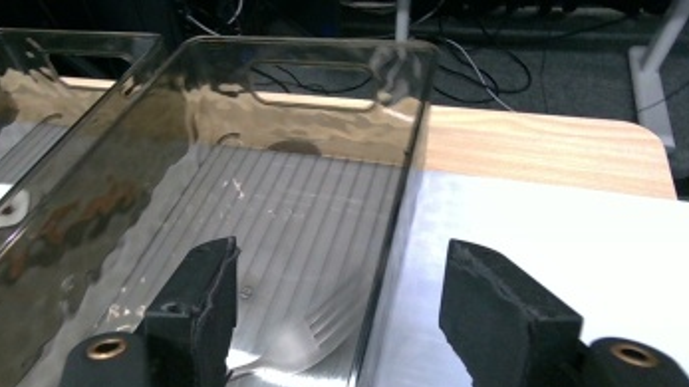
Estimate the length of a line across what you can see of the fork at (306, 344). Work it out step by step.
Actual span ≈ 2.6 cm
Endpoints: (289, 320), (319, 362)
Span in pixels = √((319 − 289)² + (362 − 320)²) = 52 px
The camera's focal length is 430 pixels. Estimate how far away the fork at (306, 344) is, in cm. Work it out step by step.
Distance = focal length × actual span ÷ span in pixels = 430 × 2.6 ÷ 52 = 21.5 cm
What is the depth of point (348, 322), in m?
0.217
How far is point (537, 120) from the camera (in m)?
0.313
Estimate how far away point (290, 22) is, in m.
1.695
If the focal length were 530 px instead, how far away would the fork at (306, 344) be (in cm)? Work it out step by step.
Distance = focal length × actual span ÷ span in pixels = 530 × 2.6 ÷ 52 = 26.5 cm
